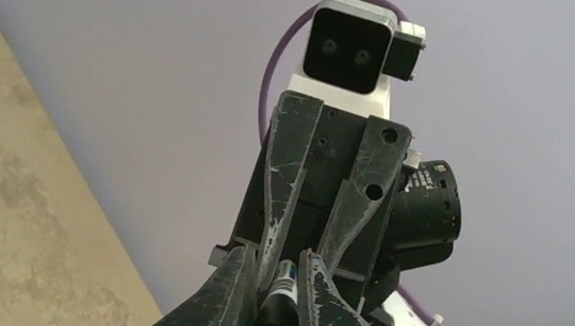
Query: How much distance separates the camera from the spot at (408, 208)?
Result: The depth is 33.0 cm.
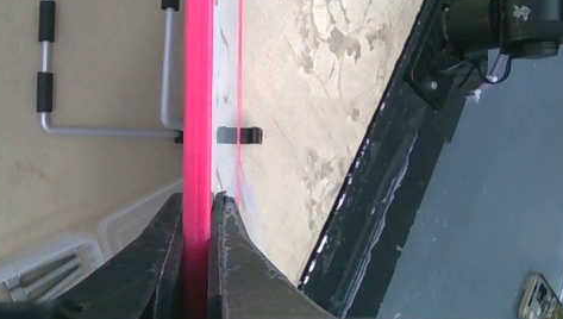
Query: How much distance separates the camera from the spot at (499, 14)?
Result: The depth is 54.5 cm.
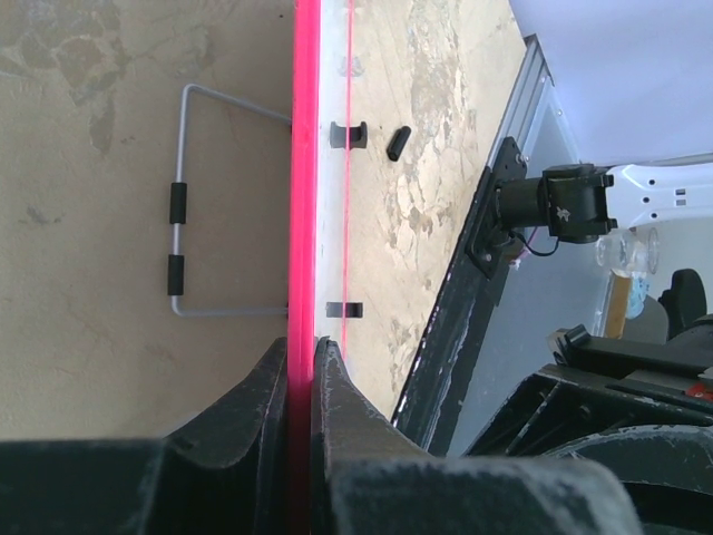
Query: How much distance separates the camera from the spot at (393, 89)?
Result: The depth is 49.2 cm.
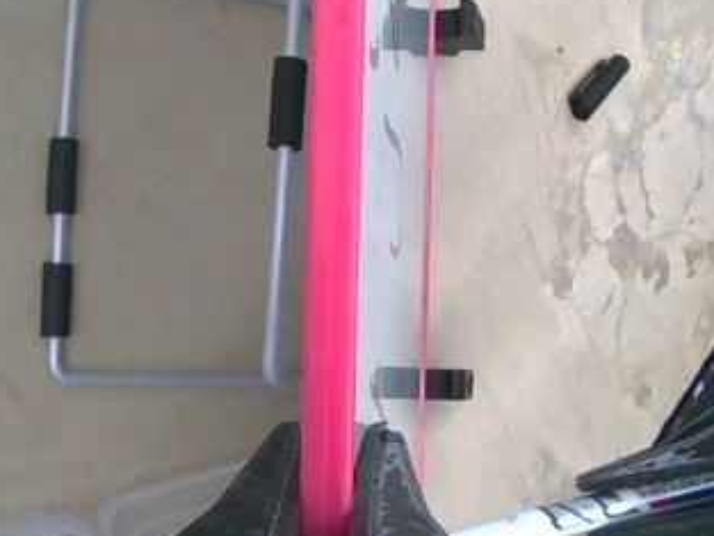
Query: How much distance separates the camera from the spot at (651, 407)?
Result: The depth is 50.5 cm.
